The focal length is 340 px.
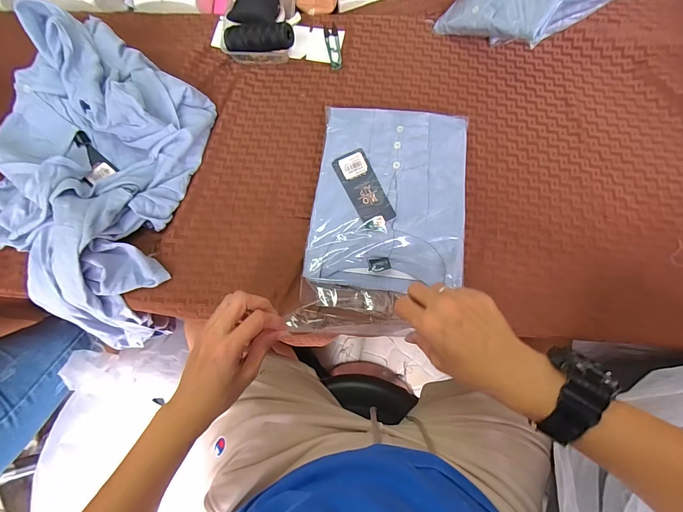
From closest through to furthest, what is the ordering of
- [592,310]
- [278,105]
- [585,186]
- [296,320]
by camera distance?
[296,320] → [592,310] → [585,186] → [278,105]

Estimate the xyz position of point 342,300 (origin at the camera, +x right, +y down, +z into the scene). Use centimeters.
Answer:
(0.1, 6.4, 48.1)

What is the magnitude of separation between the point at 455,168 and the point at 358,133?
149 mm

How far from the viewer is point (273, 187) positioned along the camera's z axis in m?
0.514

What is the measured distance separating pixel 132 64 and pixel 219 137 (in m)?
0.159

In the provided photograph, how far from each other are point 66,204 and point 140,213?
0.087 metres

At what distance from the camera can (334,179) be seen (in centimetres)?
48.4

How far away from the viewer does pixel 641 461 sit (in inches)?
8.87

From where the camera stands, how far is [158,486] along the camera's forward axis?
0.319 m

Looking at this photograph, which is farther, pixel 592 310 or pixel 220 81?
pixel 220 81

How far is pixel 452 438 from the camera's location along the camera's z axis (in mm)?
467

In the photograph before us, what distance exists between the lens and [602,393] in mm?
245

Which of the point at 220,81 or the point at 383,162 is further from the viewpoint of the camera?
the point at 220,81

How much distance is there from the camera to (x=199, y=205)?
505mm

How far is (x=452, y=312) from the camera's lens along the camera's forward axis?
0.309 metres

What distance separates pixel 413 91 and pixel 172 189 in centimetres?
41.3

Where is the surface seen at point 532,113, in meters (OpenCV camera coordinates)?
(0.305, -0.226, 0.538)

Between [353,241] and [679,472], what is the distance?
346 mm

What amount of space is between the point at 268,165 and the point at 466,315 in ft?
1.224

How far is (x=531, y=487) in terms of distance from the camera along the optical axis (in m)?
0.441

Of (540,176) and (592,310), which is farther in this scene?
(540,176)

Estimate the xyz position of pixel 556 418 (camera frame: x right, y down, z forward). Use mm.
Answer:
(160, 121, 251)

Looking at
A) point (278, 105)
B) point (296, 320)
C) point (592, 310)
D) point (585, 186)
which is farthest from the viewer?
point (278, 105)
